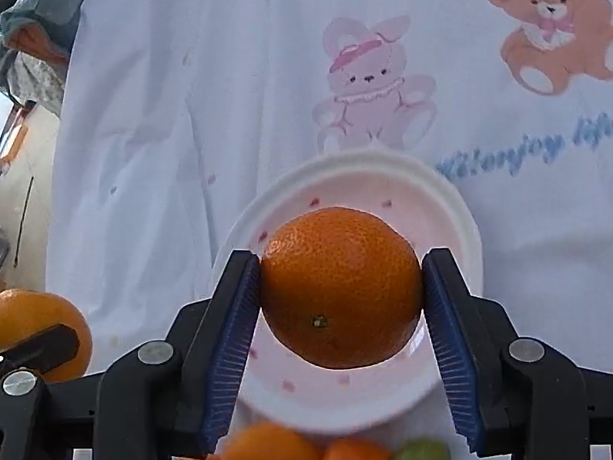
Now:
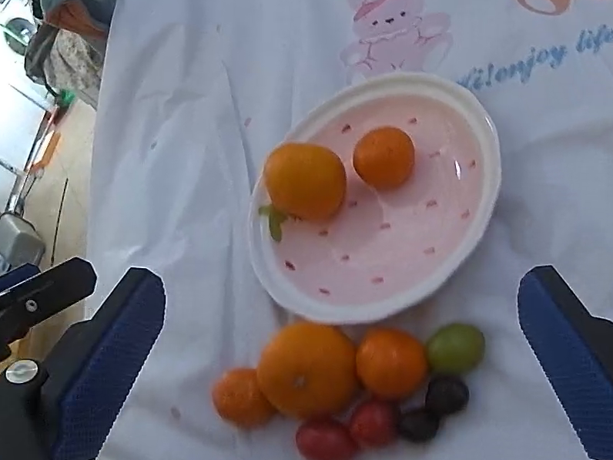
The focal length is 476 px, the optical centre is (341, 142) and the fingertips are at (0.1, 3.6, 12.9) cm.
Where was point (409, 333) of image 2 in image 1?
[375, 443]
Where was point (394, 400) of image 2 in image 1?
out of view
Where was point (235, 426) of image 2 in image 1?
out of view
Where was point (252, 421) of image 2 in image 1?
out of view
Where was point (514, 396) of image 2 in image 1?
out of view
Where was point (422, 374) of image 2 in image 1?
out of view
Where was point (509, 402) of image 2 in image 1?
out of view
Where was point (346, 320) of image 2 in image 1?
[311, 426]
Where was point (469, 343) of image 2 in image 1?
[435, 459]
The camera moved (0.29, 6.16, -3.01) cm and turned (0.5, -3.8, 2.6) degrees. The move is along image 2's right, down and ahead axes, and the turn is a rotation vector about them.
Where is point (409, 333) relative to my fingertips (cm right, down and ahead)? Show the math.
Same point in image 1: (375, 443)
Lens distortion: too large to triangulate
Depth ≈ 27.3 cm
Right of the camera ≈ 4.2 cm
Down from the camera ≈ 11.7 cm
From the fingertips = (right, down, depth) − fingertips = (4.2, 11.7, 27.3) − (0.1, 3.6, 12.9) = (4.1, 8.1, 14.4) cm
Is that point where the fingertips would close? no
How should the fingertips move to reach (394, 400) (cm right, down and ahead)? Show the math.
Same point in image 1: out of view, so can't triangulate
Depth ≈ 24.2 cm
Right of the camera ≈ 3.1 cm
Down from the camera ≈ 14.7 cm
From the fingertips = (right, down, depth) − fingertips = (3.1, 14.7, 24.2) − (0.1, 3.6, 12.9) = (3.0, 11.1, 11.3) cm
Is that point where the fingertips would close? no
